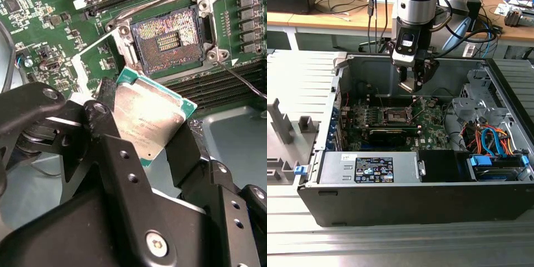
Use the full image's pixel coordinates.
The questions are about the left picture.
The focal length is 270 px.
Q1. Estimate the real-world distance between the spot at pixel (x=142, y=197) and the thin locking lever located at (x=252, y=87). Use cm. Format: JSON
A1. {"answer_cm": 23.8}

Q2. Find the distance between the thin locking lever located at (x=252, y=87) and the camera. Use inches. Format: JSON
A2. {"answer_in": 10.8}

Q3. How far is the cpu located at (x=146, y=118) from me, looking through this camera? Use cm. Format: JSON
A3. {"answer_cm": 14.5}

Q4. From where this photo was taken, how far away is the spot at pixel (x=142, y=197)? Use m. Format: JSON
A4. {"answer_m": 0.077}

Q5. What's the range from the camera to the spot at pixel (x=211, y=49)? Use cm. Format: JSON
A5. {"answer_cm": 24.8}

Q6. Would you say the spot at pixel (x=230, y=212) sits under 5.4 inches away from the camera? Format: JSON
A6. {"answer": true}

